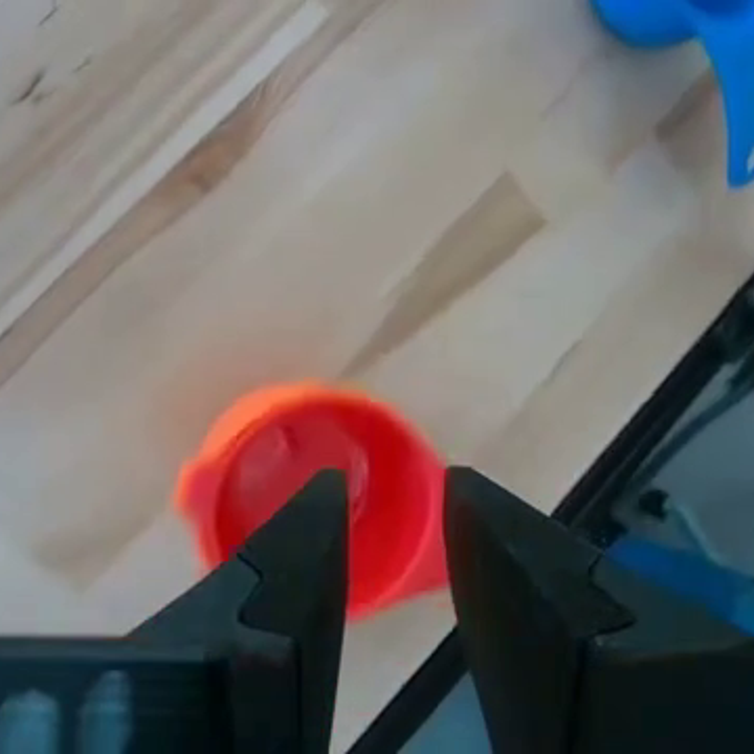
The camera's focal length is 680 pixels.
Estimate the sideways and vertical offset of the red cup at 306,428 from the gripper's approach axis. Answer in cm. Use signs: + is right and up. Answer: [-2.4, -5.2]
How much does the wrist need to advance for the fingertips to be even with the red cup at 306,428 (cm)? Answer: 14.7
